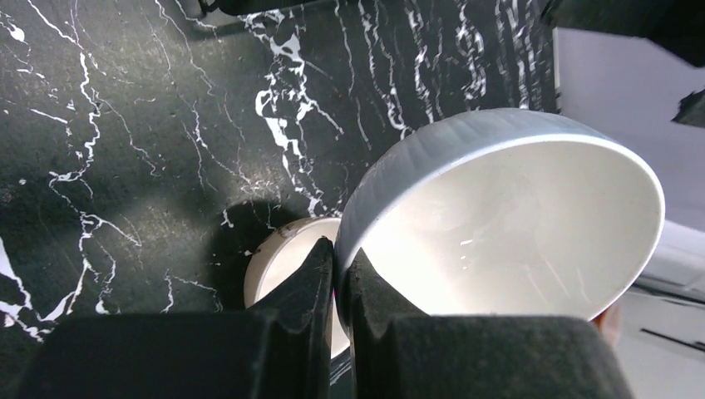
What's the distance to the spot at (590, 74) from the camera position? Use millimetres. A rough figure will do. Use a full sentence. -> In camera coordinates, the spot at (590, 74) has a depth of 620 mm.
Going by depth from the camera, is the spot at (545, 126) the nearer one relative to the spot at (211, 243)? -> Yes
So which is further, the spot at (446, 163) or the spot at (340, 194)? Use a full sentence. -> Comparing the spot at (340, 194) and the spot at (446, 163), the more distant object is the spot at (340, 194).
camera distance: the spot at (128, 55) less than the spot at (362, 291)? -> No
